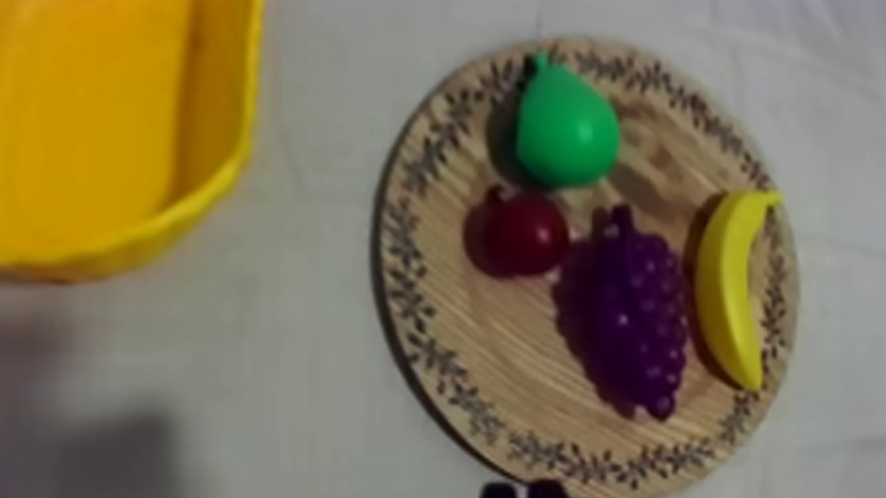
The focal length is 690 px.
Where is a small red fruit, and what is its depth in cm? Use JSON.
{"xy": [518, 232], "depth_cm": 39.1}
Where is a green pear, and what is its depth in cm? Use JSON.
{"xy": [563, 128], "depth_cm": 39.4}
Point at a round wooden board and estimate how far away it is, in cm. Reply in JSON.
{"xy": [479, 365], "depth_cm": 41.2}
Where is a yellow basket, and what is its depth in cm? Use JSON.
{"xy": [70, 134], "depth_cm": 33.2}
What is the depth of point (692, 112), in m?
0.496
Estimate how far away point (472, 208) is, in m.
0.427
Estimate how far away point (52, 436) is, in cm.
31.8
